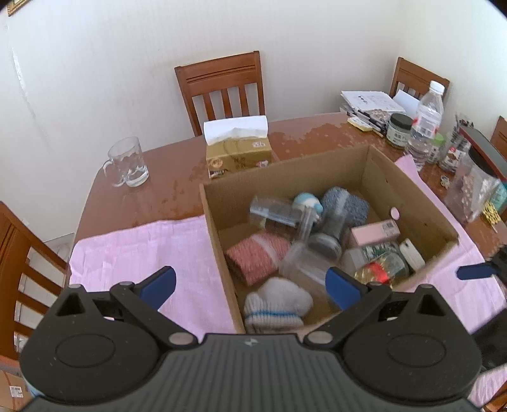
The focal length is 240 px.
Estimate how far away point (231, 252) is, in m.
0.315
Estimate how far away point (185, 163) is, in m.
0.538
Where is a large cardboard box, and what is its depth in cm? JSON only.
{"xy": [363, 170], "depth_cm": 38.8}
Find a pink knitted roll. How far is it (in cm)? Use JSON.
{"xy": [259, 254], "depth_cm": 31.2}
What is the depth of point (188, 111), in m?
0.960
